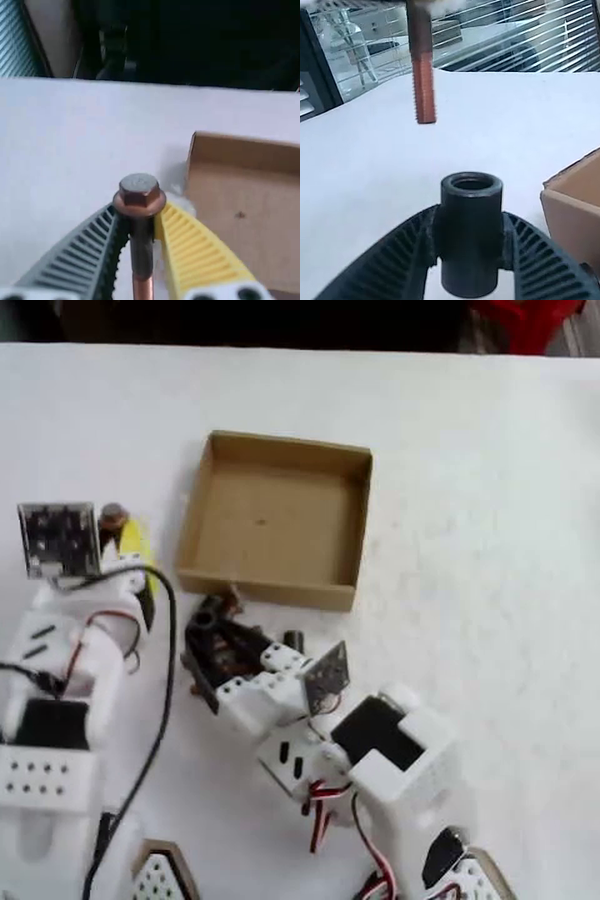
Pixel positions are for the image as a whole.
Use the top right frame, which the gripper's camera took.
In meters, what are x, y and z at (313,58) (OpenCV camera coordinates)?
(-0.244, -0.165, 0.715)

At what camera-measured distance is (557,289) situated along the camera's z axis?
86mm

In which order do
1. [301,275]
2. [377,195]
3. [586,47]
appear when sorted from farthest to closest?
[586,47], [377,195], [301,275]

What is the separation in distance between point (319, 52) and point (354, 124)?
27.9 centimetres

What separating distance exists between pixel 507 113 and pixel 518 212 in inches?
7.10

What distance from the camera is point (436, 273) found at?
210 mm

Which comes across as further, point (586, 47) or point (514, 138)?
point (586, 47)

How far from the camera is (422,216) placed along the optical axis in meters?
0.12

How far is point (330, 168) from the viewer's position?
1.275 feet

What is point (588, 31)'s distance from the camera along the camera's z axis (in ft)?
3.59

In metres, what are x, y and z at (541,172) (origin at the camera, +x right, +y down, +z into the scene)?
(0.067, 0.017, 0.277)

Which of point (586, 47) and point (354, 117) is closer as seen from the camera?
point (354, 117)

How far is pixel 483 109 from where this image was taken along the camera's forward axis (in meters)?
0.43

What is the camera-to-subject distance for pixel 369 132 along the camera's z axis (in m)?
0.46

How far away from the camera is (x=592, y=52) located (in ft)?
3.66

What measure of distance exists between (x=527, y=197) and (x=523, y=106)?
17.8cm

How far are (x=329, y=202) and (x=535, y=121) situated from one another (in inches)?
7.80
